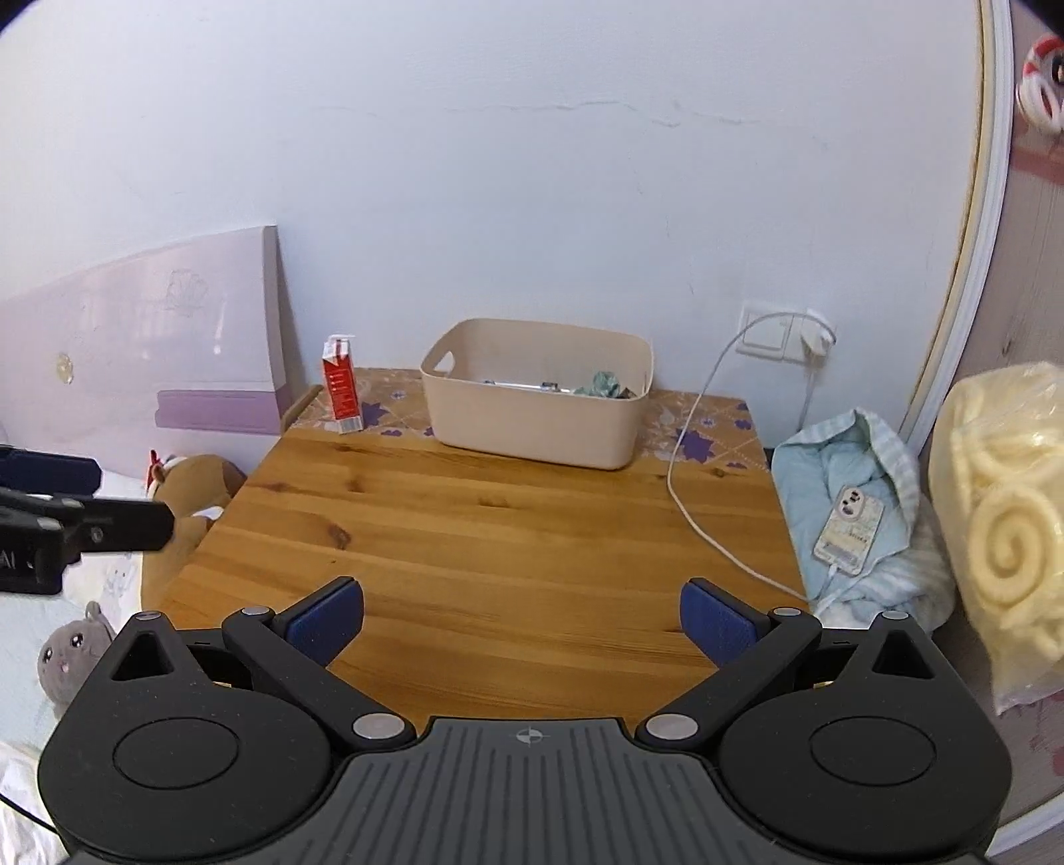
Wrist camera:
Operator: If the arm reached for the image centre instead of the brown plush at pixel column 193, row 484, which way would it need to shift to reach the brown plush, right or left?
Robot: left
Operator: Of right or left, which half of the picture lacks the brown plush?
Robot: right
